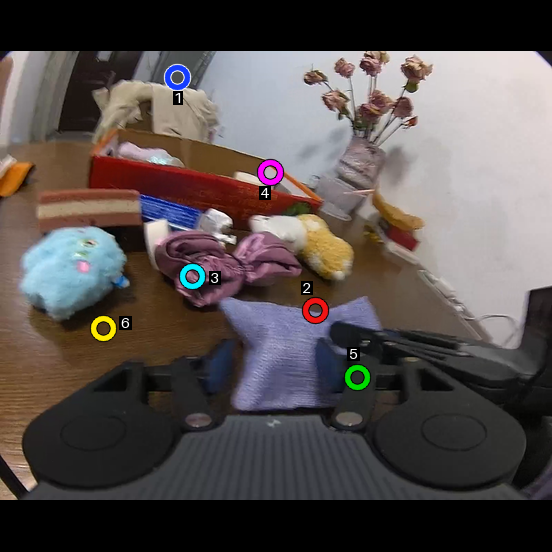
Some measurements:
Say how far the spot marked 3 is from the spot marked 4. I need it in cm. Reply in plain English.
A straight line from the spot marked 3 to the spot marked 4 would be 38.7 cm long.
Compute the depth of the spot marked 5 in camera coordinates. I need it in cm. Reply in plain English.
The depth at the spot marked 5 is 8.3 cm.
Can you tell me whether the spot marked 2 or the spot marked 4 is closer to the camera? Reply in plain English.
From the camera's viewpoint, the closer of the spot marked 2 and the spot marked 4 is the spot marked 2.
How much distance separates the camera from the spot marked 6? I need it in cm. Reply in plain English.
The z-distance from the camera to the spot marked 6 is 14.9 cm.
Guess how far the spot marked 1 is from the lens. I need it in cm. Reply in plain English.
From the lens, the spot marked 1 is about 202.9 cm away.
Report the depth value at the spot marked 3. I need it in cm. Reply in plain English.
The range from the camera to the spot marked 3 is 18.5 cm.
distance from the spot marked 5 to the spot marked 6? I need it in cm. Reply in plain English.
The actual distance between the spot marked 5 and the spot marked 6 is close to 16.2 cm.
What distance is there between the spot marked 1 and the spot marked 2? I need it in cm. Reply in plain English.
The distance separating the spot marked 1 and the spot marked 2 is roughly 309.1 cm.
